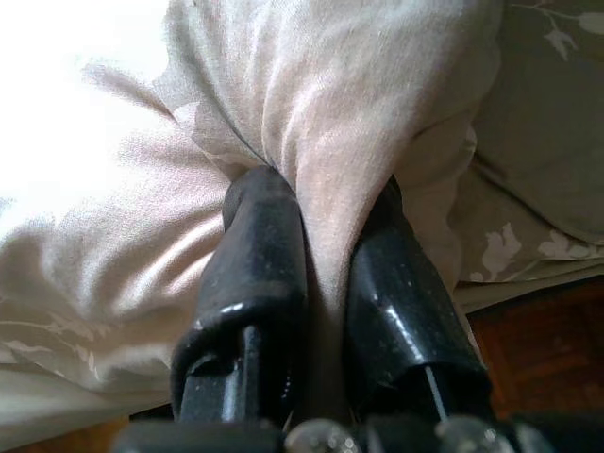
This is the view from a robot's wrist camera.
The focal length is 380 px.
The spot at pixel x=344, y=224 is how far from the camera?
5.9 cm

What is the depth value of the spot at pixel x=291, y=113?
6.9 cm

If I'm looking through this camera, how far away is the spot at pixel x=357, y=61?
6.2 cm

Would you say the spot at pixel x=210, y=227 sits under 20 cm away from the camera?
yes

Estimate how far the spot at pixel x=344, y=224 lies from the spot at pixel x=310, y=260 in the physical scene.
0.8 cm

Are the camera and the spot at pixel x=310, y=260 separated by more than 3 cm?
yes

